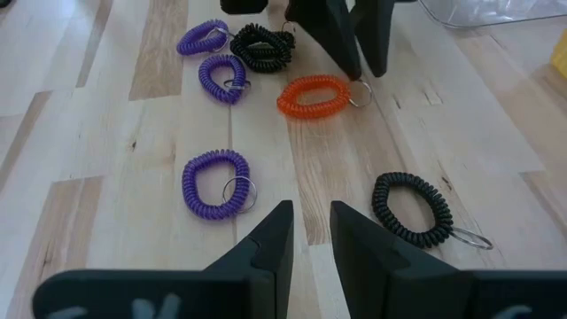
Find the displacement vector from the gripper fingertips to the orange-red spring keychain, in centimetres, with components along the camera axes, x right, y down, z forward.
(1.7, -5.8, 11.8)
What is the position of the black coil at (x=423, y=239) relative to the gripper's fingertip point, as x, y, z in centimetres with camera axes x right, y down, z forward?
(7.1, 2.8, 6.1)
